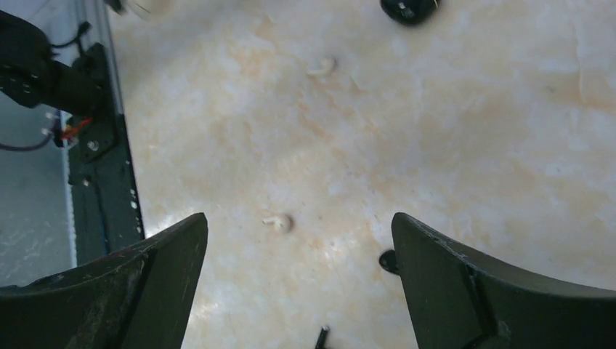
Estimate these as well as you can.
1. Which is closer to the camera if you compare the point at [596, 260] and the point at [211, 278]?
The point at [596, 260] is closest.
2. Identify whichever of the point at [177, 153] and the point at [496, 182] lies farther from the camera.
That would be the point at [177, 153].
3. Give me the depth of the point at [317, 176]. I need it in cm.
Its depth is about 31.1cm.
